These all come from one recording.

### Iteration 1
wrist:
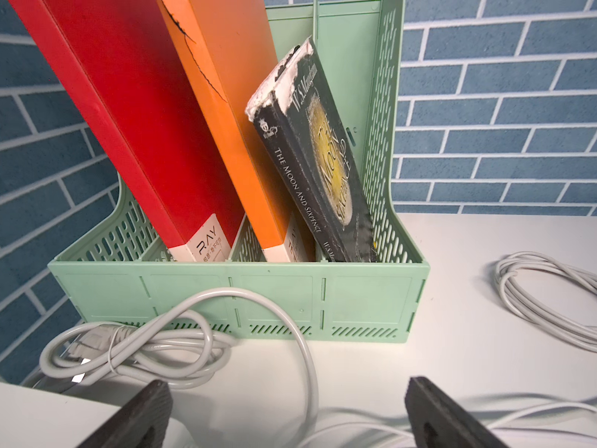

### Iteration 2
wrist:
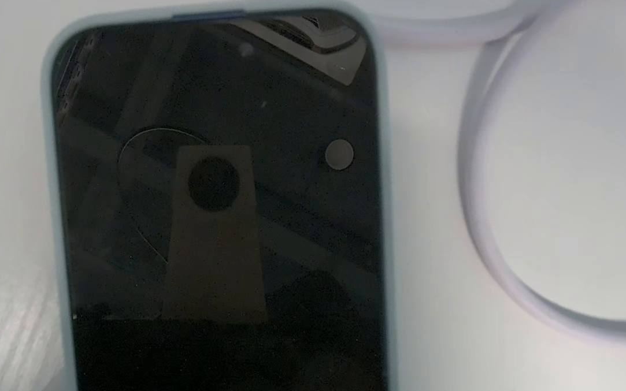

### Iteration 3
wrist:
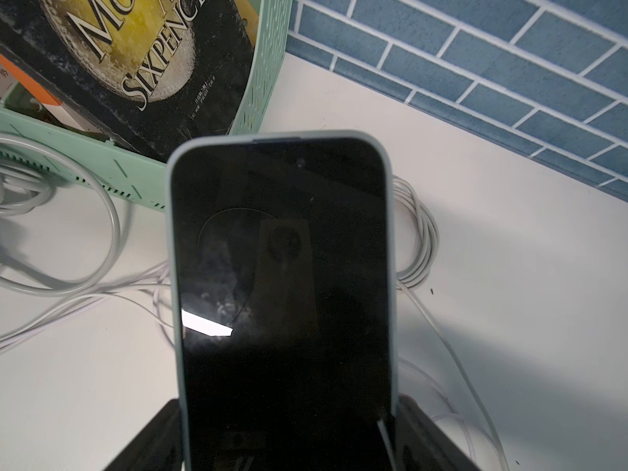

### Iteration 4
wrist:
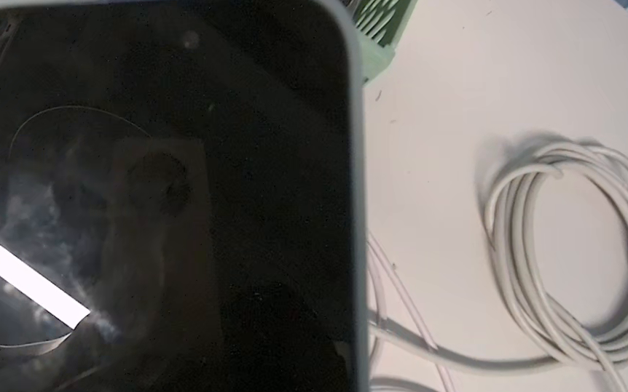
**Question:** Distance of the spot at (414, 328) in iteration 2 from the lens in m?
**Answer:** 0.102 m

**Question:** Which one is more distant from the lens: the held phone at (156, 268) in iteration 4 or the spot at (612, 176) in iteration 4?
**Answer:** the spot at (612, 176) in iteration 4

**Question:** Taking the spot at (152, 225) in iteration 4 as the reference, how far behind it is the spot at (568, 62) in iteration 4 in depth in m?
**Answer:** 0.333 m

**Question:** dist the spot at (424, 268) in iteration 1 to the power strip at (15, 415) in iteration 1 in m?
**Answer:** 0.286 m

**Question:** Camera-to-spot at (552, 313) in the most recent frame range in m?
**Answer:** 0.330 m

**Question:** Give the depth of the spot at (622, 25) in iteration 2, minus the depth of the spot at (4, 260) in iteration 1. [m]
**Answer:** -0.119 m

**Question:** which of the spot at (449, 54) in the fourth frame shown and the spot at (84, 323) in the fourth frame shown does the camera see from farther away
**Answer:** the spot at (449, 54) in the fourth frame shown

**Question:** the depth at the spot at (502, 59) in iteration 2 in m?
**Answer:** 0.104 m

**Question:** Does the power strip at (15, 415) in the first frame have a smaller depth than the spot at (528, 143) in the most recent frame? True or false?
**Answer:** true

